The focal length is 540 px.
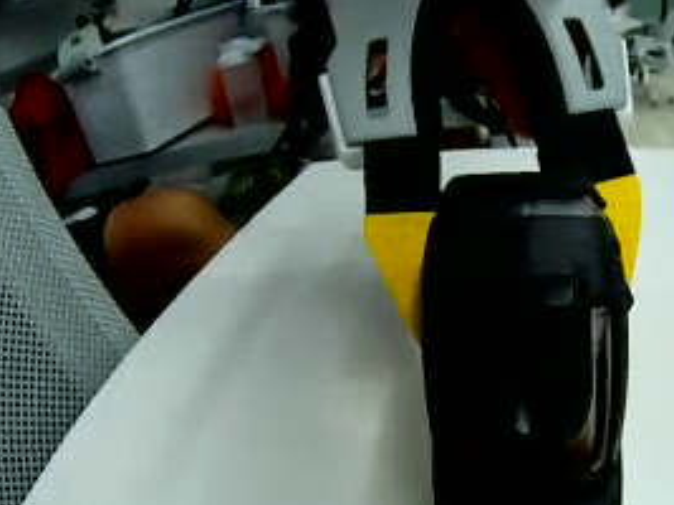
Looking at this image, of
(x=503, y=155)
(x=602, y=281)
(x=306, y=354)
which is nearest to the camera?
(x=602, y=281)

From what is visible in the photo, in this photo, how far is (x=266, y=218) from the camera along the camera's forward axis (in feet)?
1.280

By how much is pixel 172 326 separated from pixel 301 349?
3.38 inches

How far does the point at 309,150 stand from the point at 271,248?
0.739m

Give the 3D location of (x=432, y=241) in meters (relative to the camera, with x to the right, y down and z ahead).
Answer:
(0.022, -0.003, 0.124)

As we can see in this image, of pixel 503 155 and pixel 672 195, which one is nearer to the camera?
pixel 672 195

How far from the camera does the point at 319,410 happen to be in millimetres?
194

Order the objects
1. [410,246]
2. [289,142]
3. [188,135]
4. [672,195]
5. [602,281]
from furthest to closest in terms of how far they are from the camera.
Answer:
1. [188,135]
2. [289,142]
3. [672,195]
4. [410,246]
5. [602,281]

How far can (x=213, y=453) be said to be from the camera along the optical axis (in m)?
0.186

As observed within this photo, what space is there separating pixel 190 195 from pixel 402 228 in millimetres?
853

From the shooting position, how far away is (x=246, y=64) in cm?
107.6

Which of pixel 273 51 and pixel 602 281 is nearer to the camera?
pixel 602 281

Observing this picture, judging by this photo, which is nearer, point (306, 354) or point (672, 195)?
point (306, 354)

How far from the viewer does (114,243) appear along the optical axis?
917mm

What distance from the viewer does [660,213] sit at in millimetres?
284

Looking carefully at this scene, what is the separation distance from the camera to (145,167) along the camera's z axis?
1.159 metres

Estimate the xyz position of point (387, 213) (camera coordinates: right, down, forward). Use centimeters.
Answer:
(1.4, -1.1, 15.5)

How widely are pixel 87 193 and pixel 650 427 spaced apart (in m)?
1.285

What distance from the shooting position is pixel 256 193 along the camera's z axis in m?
1.114

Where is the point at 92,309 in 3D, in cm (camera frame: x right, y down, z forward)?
(-13.9, 2.6, 27.4)

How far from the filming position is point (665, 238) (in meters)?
0.254

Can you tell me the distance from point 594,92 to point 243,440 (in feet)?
0.553

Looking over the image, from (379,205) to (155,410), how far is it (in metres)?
0.135
